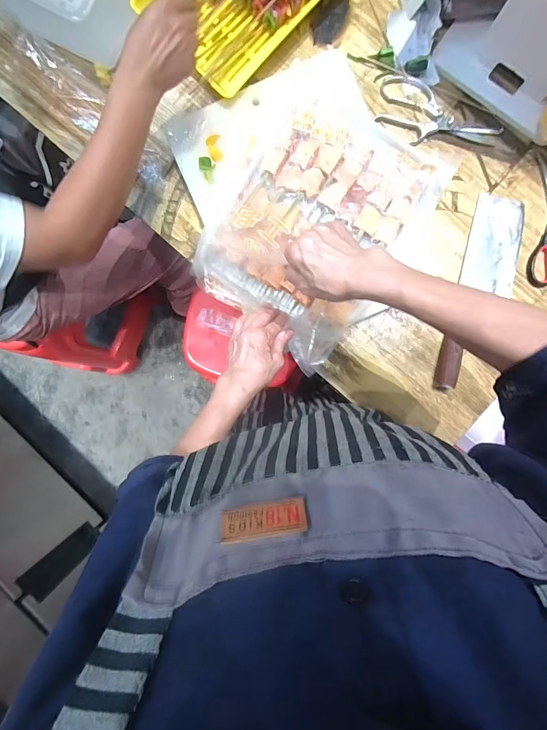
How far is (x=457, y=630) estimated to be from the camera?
0.146 meters

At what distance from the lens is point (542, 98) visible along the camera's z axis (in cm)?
51.3

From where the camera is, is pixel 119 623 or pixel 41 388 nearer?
pixel 119 623

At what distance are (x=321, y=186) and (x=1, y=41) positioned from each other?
0.540 metres

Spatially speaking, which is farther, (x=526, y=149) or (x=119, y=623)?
(x=526, y=149)

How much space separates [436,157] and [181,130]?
15.08 inches

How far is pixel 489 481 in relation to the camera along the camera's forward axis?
212mm

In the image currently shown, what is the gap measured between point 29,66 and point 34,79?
0.051 feet

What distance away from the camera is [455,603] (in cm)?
15.4

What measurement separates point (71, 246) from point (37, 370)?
3.250ft

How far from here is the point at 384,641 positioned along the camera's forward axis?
142mm

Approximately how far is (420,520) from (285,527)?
73 mm

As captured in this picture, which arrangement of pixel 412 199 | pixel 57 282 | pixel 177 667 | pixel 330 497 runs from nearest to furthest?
pixel 177 667 < pixel 330 497 < pixel 412 199 < pixel 57 282

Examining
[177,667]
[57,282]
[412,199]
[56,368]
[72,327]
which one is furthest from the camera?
[56,368]

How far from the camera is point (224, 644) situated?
0.528ft

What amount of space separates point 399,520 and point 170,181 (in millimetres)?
572

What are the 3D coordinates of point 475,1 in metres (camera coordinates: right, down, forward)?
(0.286, -0.515, 0.493)

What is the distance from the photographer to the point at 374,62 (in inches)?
20.97

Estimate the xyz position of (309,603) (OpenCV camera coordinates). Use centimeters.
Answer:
(1.7, 11.3, 16.5)

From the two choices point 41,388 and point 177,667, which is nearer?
point 177,667

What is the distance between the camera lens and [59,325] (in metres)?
0.694

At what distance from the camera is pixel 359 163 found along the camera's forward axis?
507 millimetres

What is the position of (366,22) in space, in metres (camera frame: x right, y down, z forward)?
(0.142, -0.523, 0.531)
